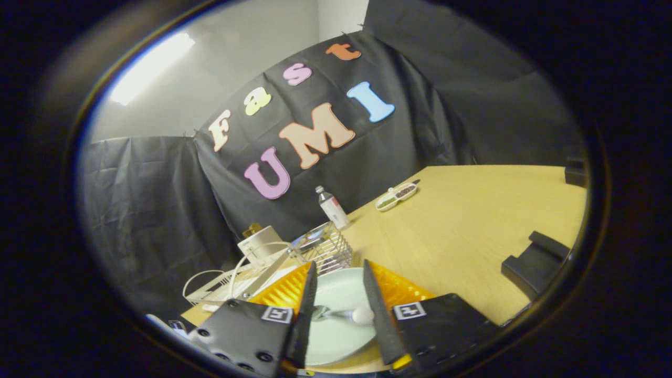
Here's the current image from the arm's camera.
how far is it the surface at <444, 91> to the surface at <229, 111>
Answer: 1494 mm.
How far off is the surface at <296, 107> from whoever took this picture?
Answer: 895 mm.
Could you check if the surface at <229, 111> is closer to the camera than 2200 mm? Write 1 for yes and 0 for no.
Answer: 1
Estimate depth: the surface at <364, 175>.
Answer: 899 mm.
